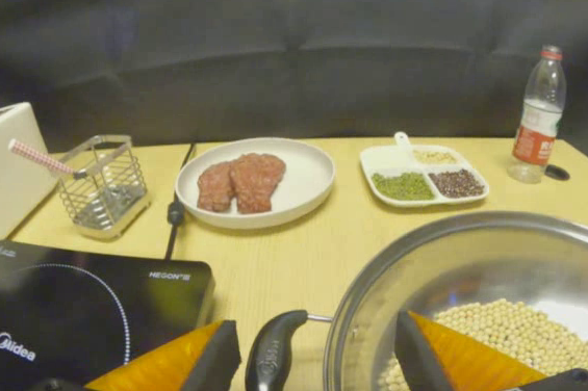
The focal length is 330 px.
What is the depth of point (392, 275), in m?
0.216
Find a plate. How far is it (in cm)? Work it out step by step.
Location: (308, 178)
Opposite edges: (176, 190), (334, 176)
Size in the image = √((334 − 176)² + (190 − 176)²) = 159 px
Physical size ≈ 21.7 cm
Distance from the camera = focal length × physical size / size in the image = 330 × 21.7 / 159 = 45.0 cm
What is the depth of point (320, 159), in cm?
47.8
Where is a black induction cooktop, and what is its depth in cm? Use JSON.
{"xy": [53, 313], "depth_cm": 19.0}
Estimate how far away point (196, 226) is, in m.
0.382
